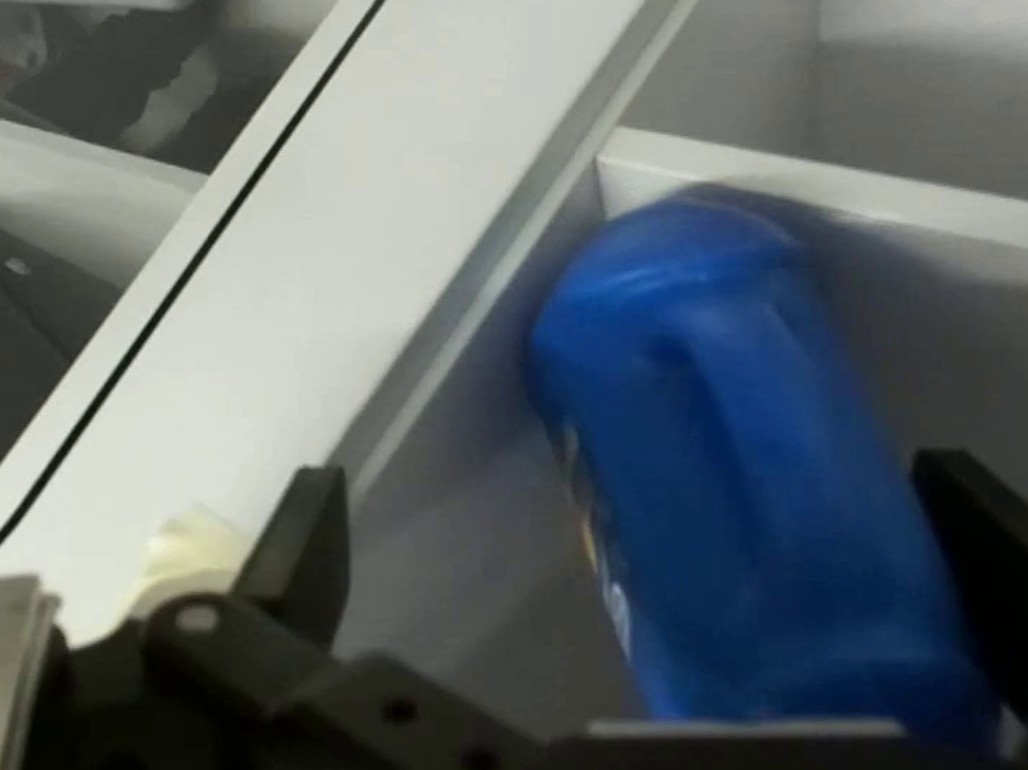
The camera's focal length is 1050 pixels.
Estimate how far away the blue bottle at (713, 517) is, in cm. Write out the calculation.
Real span ≈ 4.7 cm
Opposite edges: (595, 562), (899, 449)
Span in the image = sqrt((899 - 595)^2 + (562 - 449)^2) = 324 px
Distance = focal length * real span / span in the image = 1050 * 4.7 / 324 = 15.2 cm
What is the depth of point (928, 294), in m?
0.176
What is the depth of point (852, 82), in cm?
29.4
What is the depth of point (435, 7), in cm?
22.5
